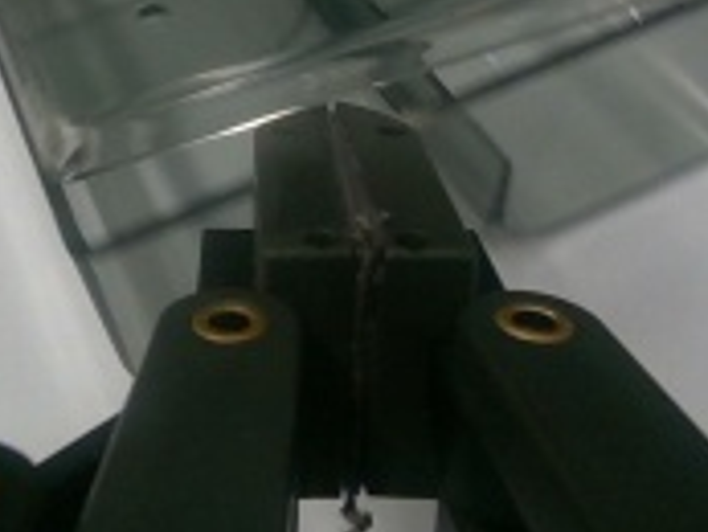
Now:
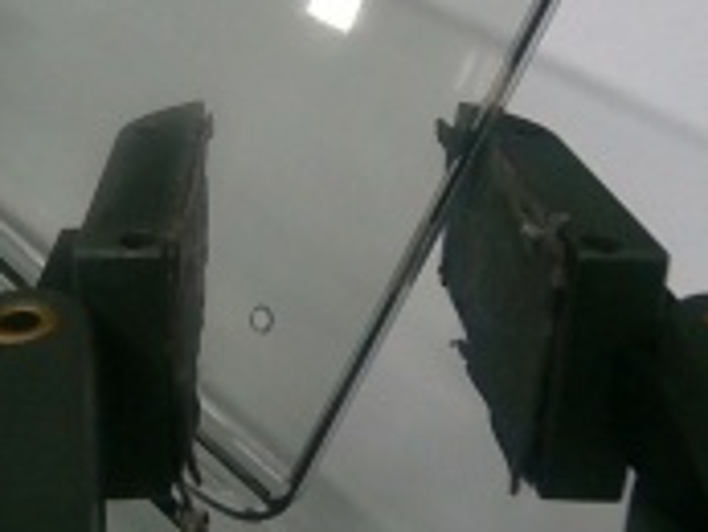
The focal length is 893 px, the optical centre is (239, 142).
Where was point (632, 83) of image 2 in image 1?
out of view
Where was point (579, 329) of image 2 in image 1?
on the gripper
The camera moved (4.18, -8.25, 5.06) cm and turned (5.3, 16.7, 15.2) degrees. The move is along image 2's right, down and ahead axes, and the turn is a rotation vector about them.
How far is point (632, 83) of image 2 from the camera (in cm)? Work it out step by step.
Same point in image 1: out of view, so can't triangulate
Depth ≈ 21.3 cm
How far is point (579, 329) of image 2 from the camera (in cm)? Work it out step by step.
Same point in image 1: it moves with the camera, so can't triangulate
Depth ≈ 7.3 cm
